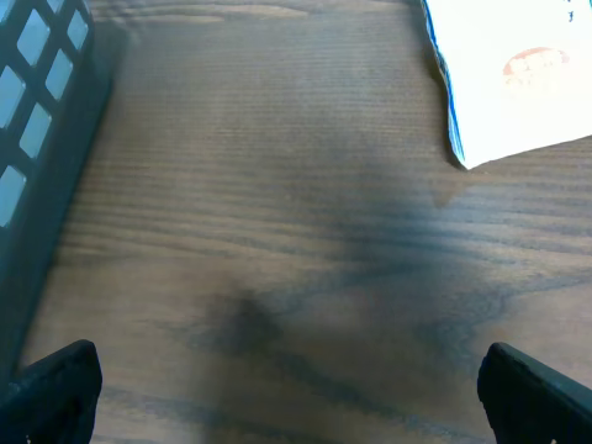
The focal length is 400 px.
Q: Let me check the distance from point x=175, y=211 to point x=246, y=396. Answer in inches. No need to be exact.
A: 4 inches.
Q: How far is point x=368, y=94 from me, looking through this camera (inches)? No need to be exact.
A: 9 inches.
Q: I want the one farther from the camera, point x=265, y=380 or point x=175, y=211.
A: Point x=175, y=211.
